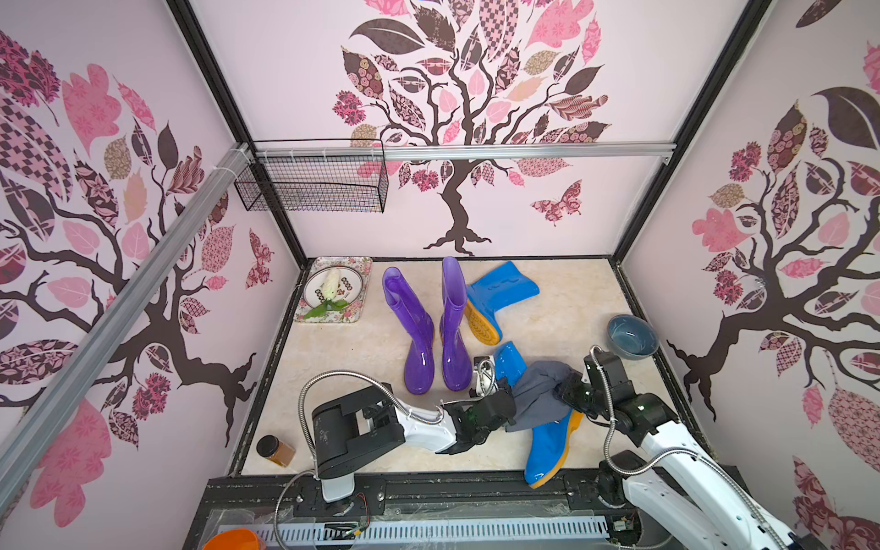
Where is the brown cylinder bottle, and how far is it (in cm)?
(276, 451), 73.4 cm
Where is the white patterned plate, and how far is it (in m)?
(351, 283), 1.149 m
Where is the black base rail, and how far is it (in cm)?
(267, 500), 75.5 cm
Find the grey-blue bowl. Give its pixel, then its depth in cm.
(631, 338), 100.4 cm
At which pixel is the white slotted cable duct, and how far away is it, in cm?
(302, 537), 70.7 cm
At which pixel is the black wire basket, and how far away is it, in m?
(346, 185), 0.821 m
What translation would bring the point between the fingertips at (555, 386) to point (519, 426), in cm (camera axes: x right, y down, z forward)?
-9.8, 8.4, -4.3
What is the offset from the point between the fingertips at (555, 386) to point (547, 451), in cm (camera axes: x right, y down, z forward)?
-4.5, 12.4, -7.8
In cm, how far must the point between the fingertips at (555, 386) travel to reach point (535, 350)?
16.6
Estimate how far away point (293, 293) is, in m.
1.190
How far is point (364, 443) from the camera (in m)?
0.450
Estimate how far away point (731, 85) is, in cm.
79.6
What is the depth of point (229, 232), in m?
0.859
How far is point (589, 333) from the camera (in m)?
1.036
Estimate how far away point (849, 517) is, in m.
0.569
